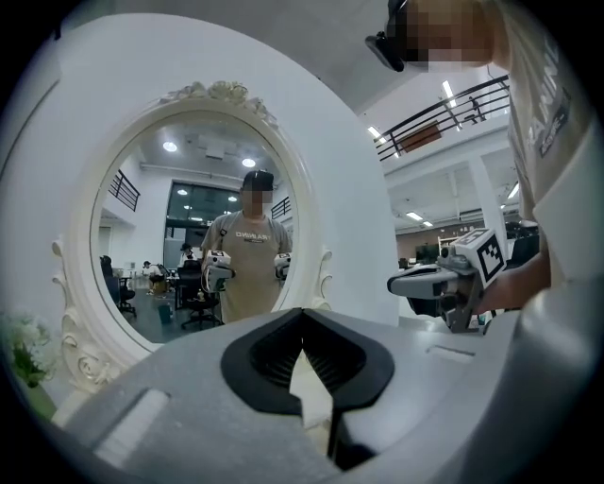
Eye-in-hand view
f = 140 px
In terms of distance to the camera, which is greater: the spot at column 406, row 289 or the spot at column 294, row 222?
The more distant is the spot at column 294, row 222.
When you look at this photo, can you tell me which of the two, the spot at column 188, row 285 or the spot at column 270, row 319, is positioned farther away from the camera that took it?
The more distant is the spot at column 188, row 285.
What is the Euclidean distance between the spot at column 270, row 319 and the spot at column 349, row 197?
It's about 55.4 centimeters.
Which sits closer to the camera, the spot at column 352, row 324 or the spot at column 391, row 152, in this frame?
Closer: the spot at column 352, row 324
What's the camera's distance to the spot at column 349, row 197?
About 54.7 centimeters.
